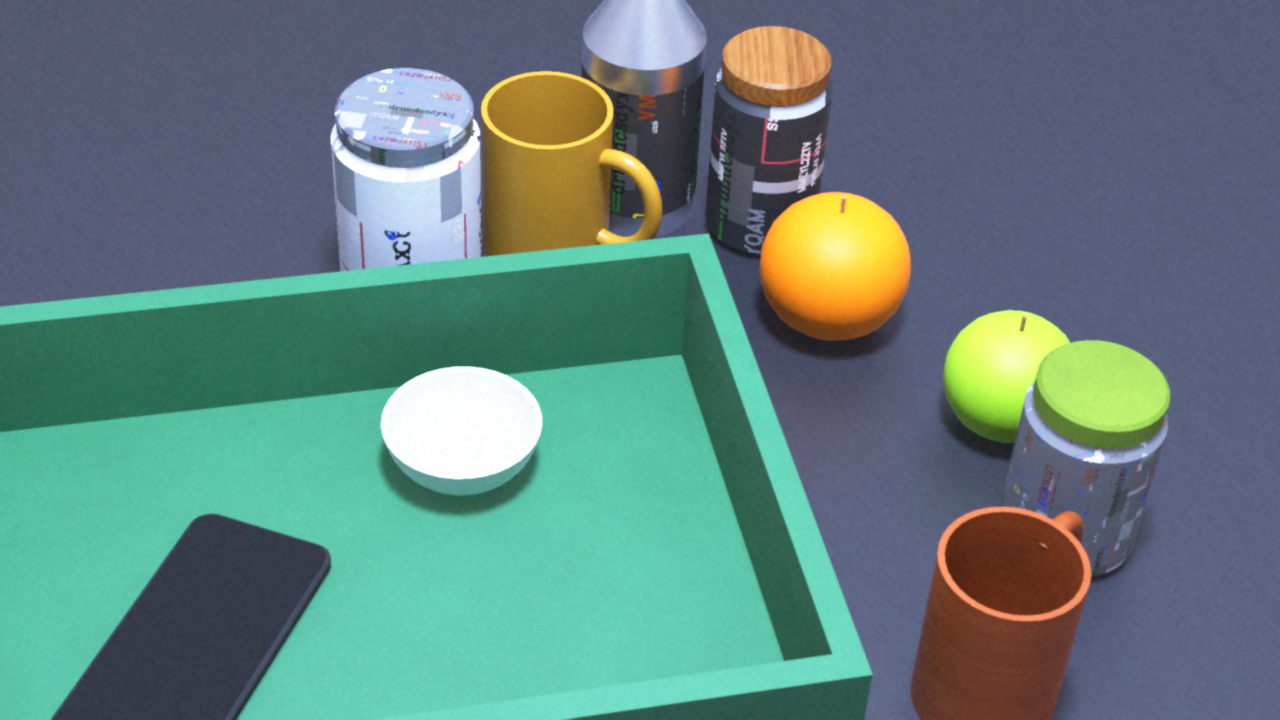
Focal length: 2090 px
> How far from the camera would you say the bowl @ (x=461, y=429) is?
I'd say 1080 mm.
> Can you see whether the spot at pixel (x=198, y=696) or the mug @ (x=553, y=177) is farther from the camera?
I think the mug @ (x=553, y=177).
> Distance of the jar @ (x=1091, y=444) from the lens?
Estimated at 968 mm.
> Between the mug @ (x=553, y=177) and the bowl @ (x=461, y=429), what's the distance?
It comes to 148 mm.
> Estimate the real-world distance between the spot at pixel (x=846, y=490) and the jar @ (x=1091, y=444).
Best guess: 148 mm.
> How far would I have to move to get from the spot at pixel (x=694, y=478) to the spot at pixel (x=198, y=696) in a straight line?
approx 275 mm
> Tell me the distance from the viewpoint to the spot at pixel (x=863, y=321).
1118 mm, roughly.
